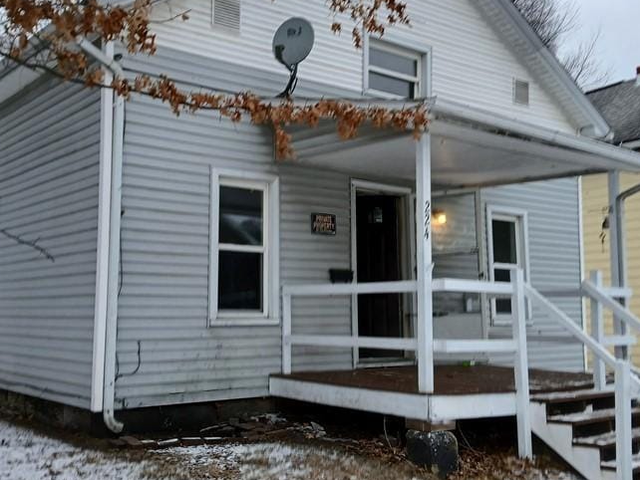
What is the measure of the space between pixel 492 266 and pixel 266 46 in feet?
15.1

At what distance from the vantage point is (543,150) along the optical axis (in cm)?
818

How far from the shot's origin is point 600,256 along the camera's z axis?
54.8ft

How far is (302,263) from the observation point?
29.0 ft

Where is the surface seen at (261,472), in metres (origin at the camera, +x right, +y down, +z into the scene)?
(-0.47, 1.86, 6.13)

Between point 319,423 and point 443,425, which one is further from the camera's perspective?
point 319,423

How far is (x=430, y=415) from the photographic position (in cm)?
651

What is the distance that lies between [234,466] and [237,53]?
4606mm

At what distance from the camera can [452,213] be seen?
34.5ft

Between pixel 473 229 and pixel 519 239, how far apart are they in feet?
4.44

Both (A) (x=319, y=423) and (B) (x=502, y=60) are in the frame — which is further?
(B) (x=502, y=60)

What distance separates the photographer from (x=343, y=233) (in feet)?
30.4

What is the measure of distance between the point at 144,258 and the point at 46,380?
2.00m

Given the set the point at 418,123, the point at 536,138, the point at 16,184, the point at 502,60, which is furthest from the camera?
the point at 502,60

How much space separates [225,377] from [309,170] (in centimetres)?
262

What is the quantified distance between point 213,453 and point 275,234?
2.68 m

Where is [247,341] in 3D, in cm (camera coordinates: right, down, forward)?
(-79, 110, 832)

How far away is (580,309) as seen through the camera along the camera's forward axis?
40.3 feet

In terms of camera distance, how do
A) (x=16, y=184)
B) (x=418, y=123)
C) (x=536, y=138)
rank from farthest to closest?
(x=16, y=184) → (x=536, y=138) → (x=418, y=123)

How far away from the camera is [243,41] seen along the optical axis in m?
8.65

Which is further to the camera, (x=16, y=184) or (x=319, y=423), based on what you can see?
(x=16, y=184)

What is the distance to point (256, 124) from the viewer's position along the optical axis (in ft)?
28.2

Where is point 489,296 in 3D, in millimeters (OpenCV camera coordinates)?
(2425, 800, 10965)
